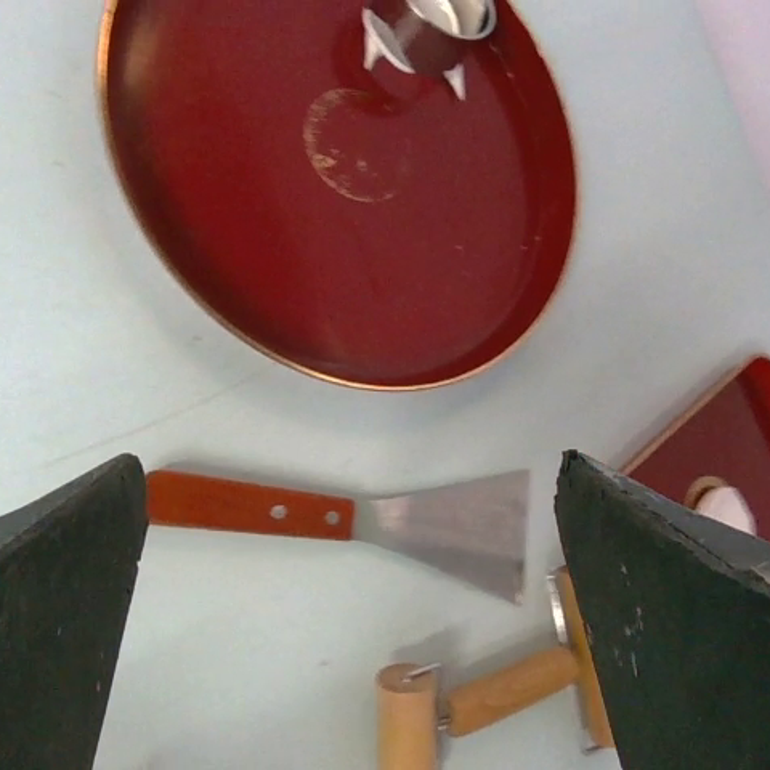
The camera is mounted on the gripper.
How far do the fingertips need to slide left or right to match up with the wooden roller at (406, 693)? [centimetres] Roughly is fine.
Right: 3 cm
How far should the end effector advance along its axis to be level with the round red plate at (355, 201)? [centimetres] Roughly is fine.
26 cm
Is the pointing axis of your fingers within 5 cm of the round red plate? Reply YES or NO.
NO
